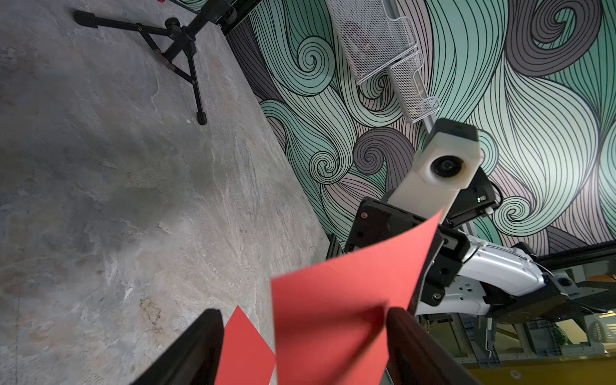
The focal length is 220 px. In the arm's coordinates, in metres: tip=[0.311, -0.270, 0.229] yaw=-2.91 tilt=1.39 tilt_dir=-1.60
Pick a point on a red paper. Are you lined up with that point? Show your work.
Red paper: pixel (247, 364)
Spot straight below the gripper: (92, 372)
Error right in the image ≈ 0.182 m
Error up in the image ≈ 0.029 m
Image right, in the arm's axes = (cos(yaw), sin(yaw)) = (cos(-2.91), sin(-2.91)) = (-0.973, -0.230)
Image up, in the arm's axes = (-sin(yaw), cos(yaw)) = (0.230, -0.973)
Move = error right · image right + error up · image up = 0.182 · (-0.973, -0.230) + 0.029 · (0.230, -0.973) = (-0.170, -0.070) m
Target = tip + move = (0.311, -0.270) + (-0.170, -0.070) = (0.141, -0.340) m
Length of the move = √((-0.170)² + (-0.070)²) = 0.184 m
Lined up (within 0.02 m)? 0.184 ≥ 0.02, so no
